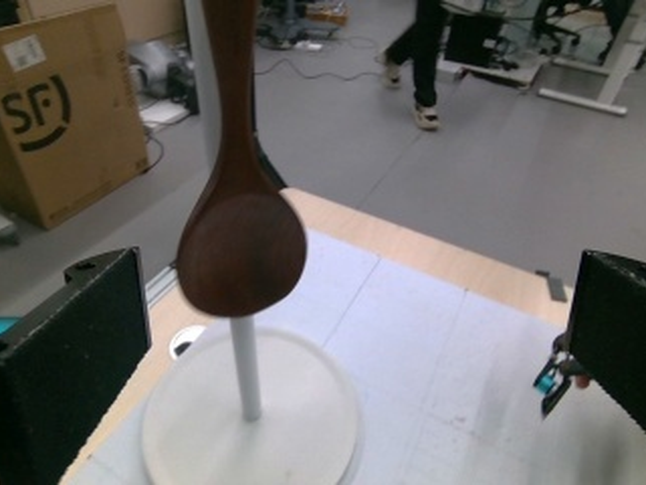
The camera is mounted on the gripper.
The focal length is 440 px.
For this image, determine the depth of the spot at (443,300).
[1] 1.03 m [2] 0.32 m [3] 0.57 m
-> [3]
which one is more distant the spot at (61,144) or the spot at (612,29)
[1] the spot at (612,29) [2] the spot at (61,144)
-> [1]
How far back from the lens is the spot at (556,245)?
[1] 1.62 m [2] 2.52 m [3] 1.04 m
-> [1]
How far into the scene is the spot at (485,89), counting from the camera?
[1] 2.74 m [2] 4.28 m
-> [1]
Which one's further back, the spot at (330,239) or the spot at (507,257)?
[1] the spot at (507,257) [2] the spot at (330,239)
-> [1]
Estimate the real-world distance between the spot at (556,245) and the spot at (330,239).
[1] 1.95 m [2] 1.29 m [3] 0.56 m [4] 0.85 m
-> [2]
